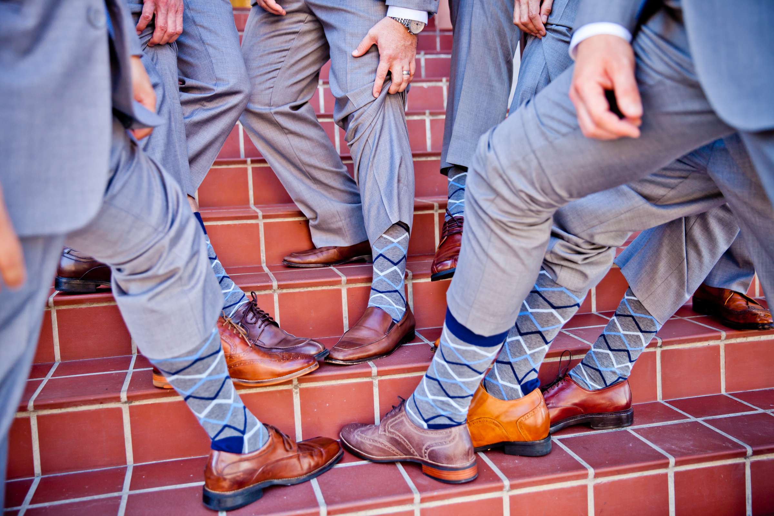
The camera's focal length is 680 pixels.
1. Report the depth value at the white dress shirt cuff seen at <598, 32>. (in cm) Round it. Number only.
88
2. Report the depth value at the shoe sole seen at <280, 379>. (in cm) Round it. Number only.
134
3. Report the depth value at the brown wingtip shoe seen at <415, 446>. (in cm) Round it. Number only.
126
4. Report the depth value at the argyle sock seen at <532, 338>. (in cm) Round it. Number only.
126
